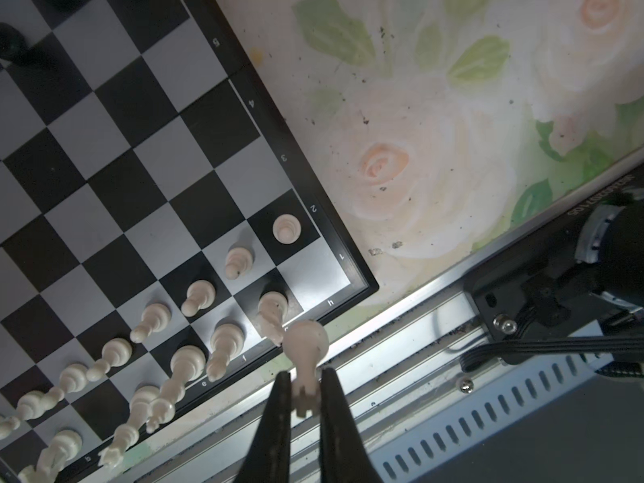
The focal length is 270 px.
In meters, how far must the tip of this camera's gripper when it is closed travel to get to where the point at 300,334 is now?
0.02

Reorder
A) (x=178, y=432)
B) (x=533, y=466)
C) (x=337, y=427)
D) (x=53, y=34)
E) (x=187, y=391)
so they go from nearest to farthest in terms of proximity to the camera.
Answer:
(x=337, y=427), (x=53, y=34), (x=187, y=391), (x=178, y=432), (x=533, y=466)

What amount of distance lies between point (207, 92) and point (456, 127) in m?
0.15

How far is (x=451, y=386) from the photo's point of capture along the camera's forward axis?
209 mm

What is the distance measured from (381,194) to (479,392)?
159 mm

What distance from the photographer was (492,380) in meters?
0.21

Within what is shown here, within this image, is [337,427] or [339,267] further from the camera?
[339,267]

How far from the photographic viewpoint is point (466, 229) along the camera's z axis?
186 mm

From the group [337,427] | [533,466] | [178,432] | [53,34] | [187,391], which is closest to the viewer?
[337,427]

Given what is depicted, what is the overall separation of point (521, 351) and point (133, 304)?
0.731ft

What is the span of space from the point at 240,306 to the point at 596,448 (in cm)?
29.1

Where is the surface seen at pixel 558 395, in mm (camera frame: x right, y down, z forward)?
(177, 108, 219)

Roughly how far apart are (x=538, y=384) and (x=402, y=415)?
0.340 feet

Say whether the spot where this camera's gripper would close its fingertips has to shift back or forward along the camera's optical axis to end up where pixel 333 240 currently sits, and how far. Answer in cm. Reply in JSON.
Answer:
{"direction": "forward", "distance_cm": 6.7}

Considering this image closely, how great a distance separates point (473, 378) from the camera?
21.0 centimetres

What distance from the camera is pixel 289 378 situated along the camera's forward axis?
0.09 meters

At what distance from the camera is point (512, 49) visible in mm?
166

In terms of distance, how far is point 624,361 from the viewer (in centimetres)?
21.9

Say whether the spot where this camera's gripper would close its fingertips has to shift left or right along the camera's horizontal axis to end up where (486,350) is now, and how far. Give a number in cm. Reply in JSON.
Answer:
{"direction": "right", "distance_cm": 10.2}

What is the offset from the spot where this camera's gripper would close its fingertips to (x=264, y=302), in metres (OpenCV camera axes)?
(-0.028, -0.015, 0.062)

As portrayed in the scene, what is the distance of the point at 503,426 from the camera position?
0.22 m

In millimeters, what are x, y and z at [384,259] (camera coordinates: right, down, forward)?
(41, 11, 185)

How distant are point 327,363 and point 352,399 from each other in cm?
3.5

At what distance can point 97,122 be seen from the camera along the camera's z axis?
13.9 cm

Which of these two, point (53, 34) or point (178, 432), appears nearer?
point (53, 34)
